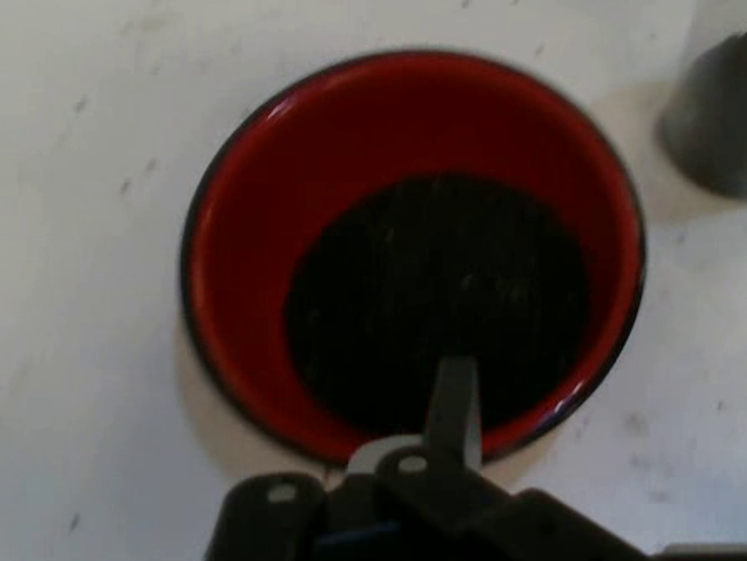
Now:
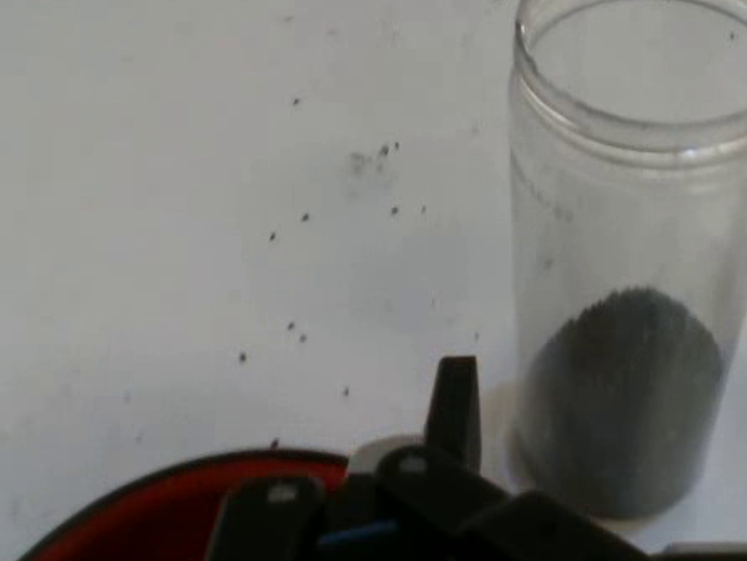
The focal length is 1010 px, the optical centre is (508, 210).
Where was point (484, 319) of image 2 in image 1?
[664, 24]
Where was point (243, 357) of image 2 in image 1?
[466, 3]
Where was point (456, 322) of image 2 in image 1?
[640, 20]
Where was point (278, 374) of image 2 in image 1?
[490, 21]
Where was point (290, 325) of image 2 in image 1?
out of view
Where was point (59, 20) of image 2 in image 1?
out of view
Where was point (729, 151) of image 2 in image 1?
out of view
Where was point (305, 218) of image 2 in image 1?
out of view
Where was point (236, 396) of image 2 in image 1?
[455, 28]
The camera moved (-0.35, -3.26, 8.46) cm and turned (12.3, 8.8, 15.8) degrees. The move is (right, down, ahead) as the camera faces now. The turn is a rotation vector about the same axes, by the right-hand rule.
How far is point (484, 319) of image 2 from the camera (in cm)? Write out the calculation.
Same point in image 1: (664, 24)
Lens distortion: small
Without the rotation = (664, 24) rotated by (-12.3, -8.8, -15.8) degrees = (482, 228)
Shift in y = 228 − 319 = -91 px
Pixels from centre = 228 − 210 = 18 px
Depth = (focal length × move down − pixels from centre × move ahead) / shift = (1010 × (-3.26) − 18 × 8.46) / (-91) = (-3292.6 − 152.28) / (-91) = -3444.88 / (-91) = 37.9 cm
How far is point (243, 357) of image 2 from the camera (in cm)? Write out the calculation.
Same point in image 1: (466, 3)
Lens distortion: small
Without the rotation = (466, 3) rotated by (-12.3, -8.8, -15.8) degrees = (286, 259)
Shift in y = 259 − 357 = -98 px
Pixels from centre = 259 − 210 = 49 px
Depth = (focal length × move down − pixels from centre × move ahead) / shift = (1010 × (-3.26) − 49 × 8.46) / (-98) = (-3292.6 − 414.54) / (-98) = -3707.14 / (-98) = 37.8 cm
